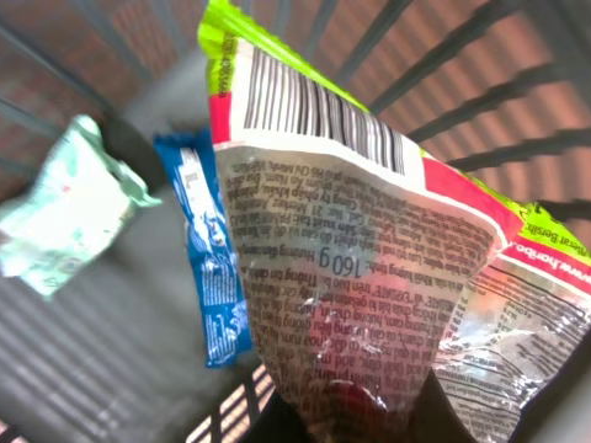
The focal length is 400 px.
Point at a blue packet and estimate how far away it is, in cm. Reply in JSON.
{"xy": [184, 149], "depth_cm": 31.2}
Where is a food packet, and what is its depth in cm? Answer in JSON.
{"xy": [44, 233], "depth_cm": 28.2}
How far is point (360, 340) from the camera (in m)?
0.072
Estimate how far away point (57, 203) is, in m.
0.282
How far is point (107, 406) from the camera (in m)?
0.331
